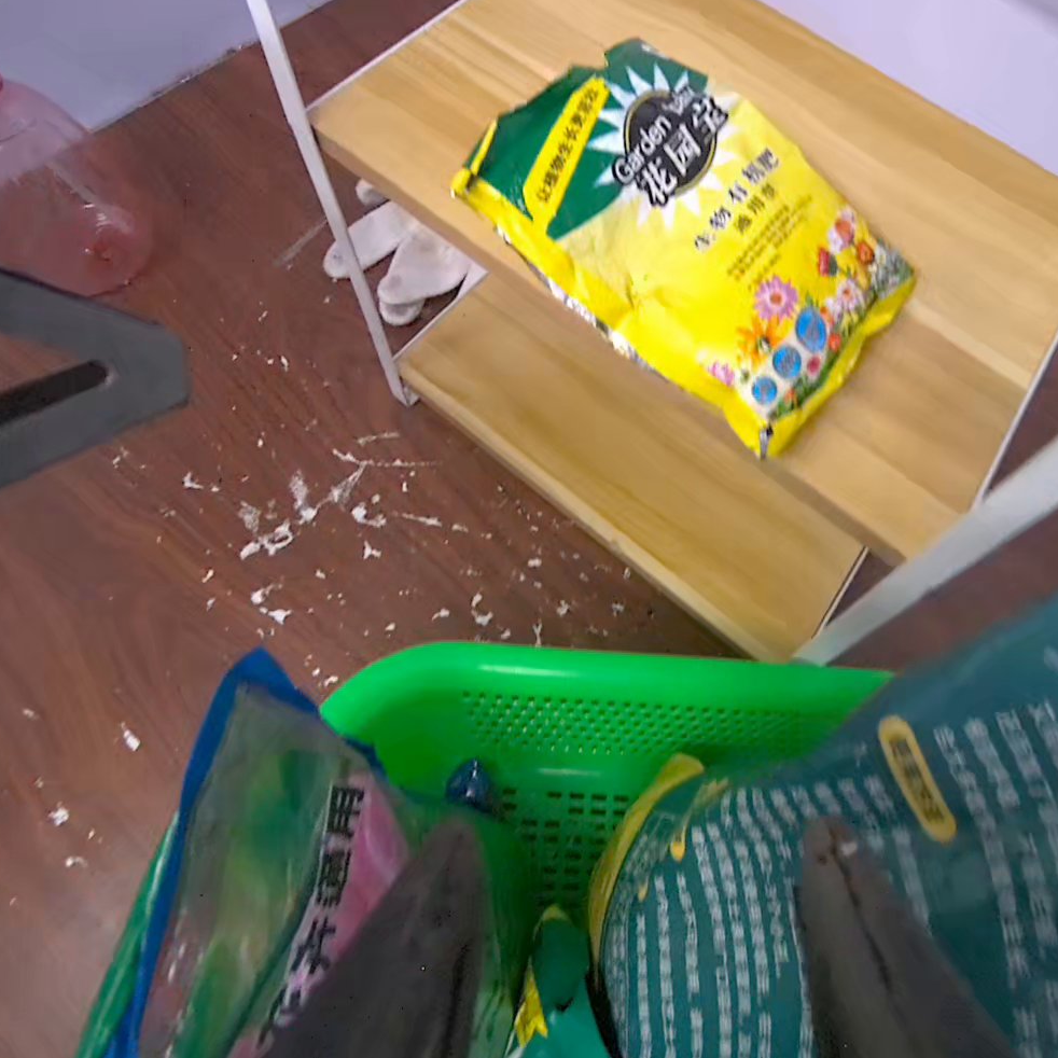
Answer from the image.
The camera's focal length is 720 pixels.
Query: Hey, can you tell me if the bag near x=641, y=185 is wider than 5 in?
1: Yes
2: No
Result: 2
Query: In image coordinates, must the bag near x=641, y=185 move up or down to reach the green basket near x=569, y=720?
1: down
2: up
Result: 1
